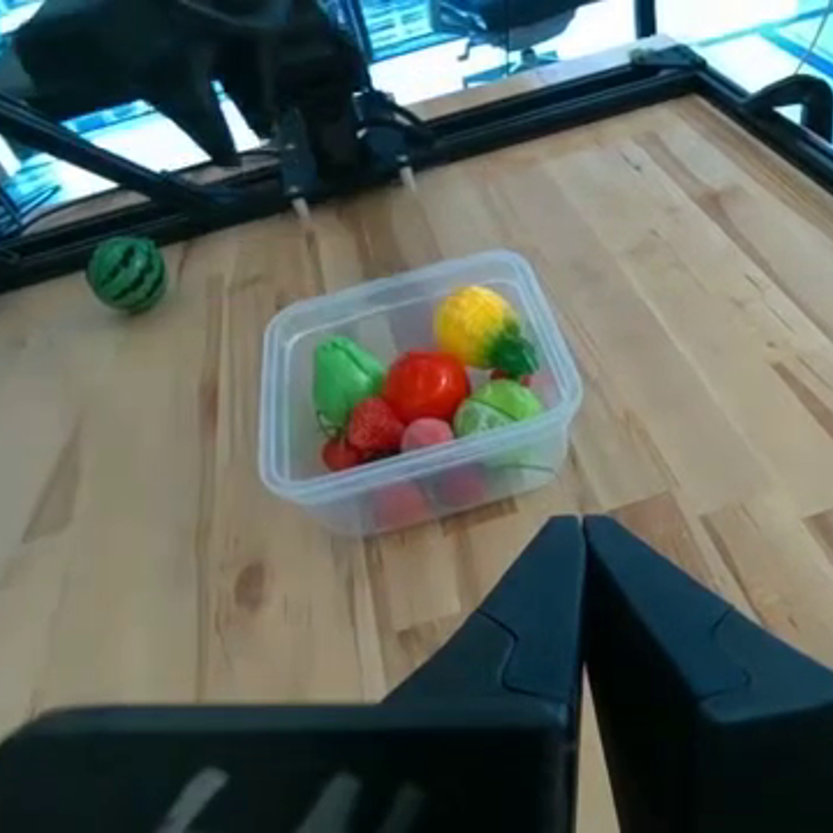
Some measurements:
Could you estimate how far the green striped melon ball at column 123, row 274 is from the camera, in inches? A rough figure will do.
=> 24in or so.
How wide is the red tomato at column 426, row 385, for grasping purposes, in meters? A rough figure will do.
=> roughly 0.05m
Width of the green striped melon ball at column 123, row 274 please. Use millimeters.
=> Roughly 61mm.
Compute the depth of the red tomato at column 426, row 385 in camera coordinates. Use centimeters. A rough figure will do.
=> The camera is 43cm from the red tomato at column 426, row 385.
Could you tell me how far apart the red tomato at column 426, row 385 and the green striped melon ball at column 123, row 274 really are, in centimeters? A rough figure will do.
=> Around 34cm.
